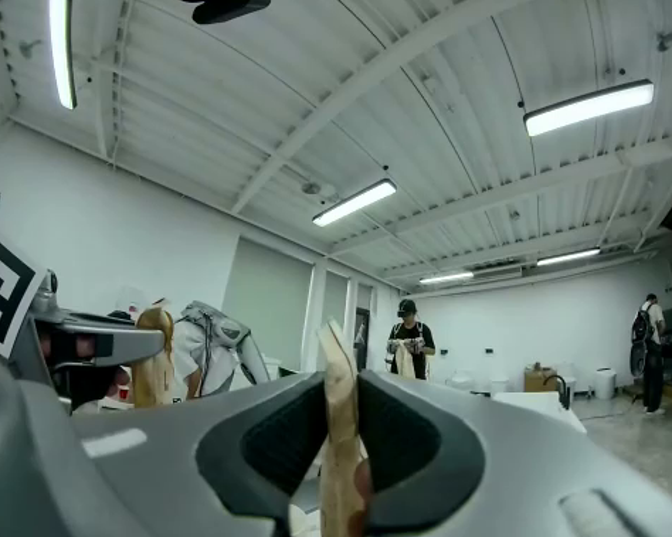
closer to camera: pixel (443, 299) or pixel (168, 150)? pixel (168, 150)
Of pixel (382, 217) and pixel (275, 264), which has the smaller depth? pixel (382, 217)
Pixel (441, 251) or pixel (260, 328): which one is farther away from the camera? pixel (441, 251)
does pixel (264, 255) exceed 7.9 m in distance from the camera no
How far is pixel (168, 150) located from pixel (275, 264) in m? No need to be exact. 2.2 m
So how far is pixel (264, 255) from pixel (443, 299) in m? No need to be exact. 4.1 m
